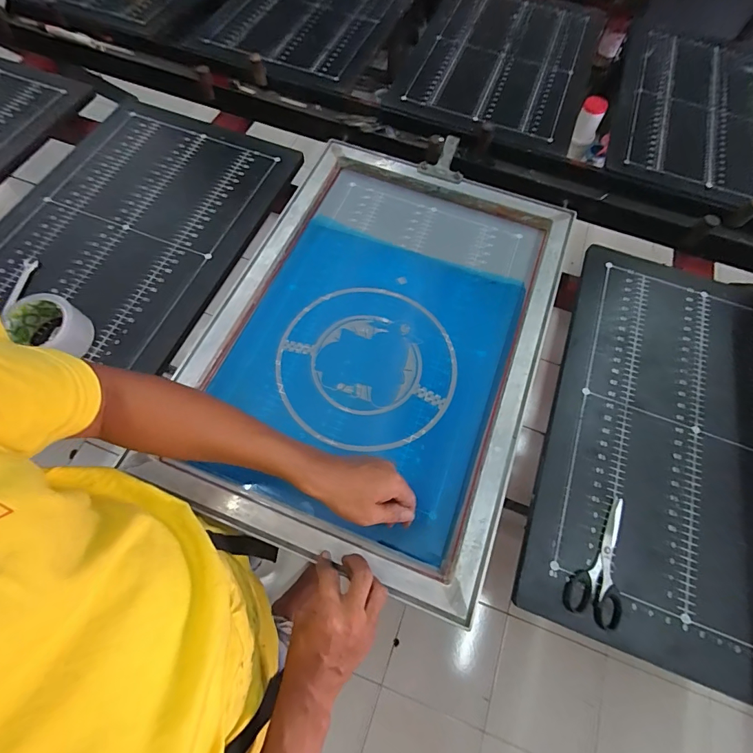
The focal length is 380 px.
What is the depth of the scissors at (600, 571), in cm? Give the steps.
Edges: (615, 499), (613, 630)
True span parallel to the image plane ≈ 16.2 cm
Span in pixels = √((615 − 613)² + (630 − 499)²) = 131 px
Distance from the camera = focal length × true span / span in pixels = 380 × 16.2 / 131 = 47.0 cm
